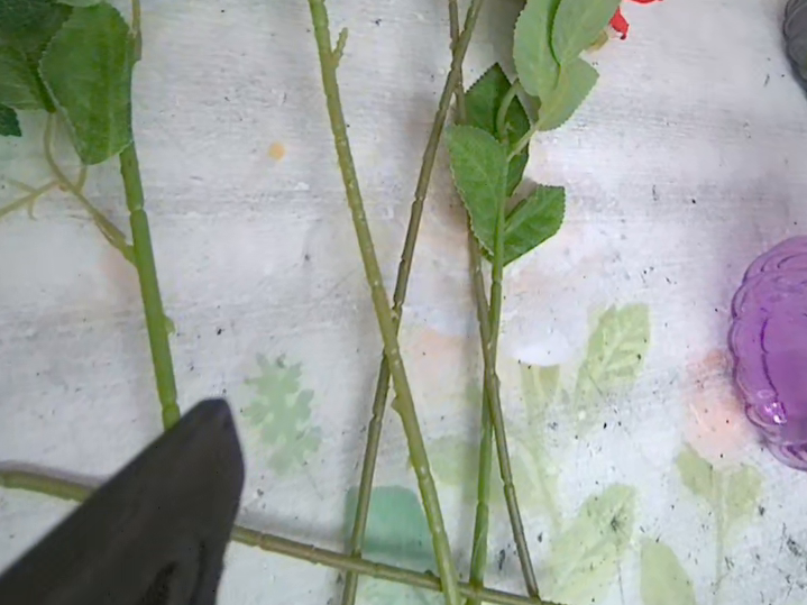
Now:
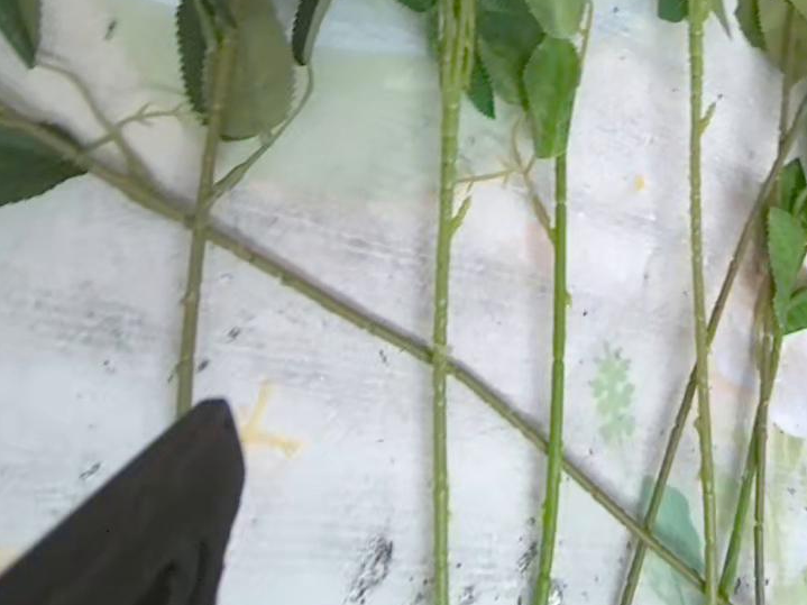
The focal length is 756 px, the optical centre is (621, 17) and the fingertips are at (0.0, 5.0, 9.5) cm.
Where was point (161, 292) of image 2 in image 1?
out of view
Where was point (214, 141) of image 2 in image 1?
out of view
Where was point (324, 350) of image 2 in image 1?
out of view
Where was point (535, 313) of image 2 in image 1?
[134, 359]
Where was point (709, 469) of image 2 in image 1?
[422, 451]
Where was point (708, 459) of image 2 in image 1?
[418, 440]
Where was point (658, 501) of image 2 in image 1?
[364, 513]
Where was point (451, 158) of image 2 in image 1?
out of view
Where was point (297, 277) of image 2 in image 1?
out of view
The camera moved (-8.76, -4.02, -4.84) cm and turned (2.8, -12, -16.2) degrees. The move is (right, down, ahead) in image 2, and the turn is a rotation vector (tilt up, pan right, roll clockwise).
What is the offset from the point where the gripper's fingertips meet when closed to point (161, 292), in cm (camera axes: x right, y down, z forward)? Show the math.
In image 1: out of view, so can't triangulate
Depth ~ 24.2 cm
Right of the camera ~ -14.7 cm
Down from the camera ~ 8.2 cm
From the fingertips = (right, down, depth) - fingertips = (-14.7, 8.2, 24.2) - (0.0, 5.0, 9.5) = (-14.7, 3.2, 14.7) cm
Would closing now pinch that exact spot? no
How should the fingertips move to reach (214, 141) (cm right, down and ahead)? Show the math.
In image 1: out of view, so can't triangulate
Depth ~ 25.5 cm
Right of the camera ~ -13.7 cm
Down from the camera ~ 3.9 cm
From the fingertips = (right, down, depth) - fingertips = (-13.7, 3.9, 25.5) - (0.0, 5.0, 9.5) = (-13.7, -1.1, 16.0) cm
Would closing now pinch that exact spot? no
